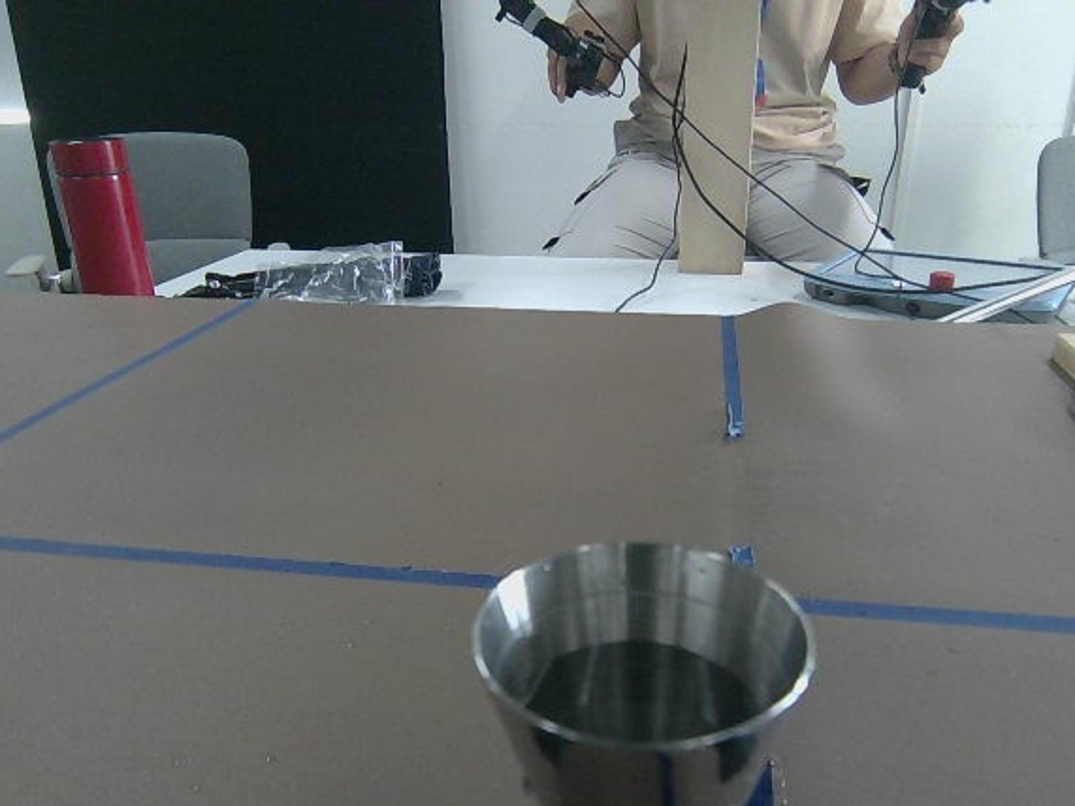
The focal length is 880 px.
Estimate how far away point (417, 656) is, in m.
0.31
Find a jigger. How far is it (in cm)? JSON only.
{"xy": [642, 667], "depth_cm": 14.2}
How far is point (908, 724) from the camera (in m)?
0.27
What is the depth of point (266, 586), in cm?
34.7
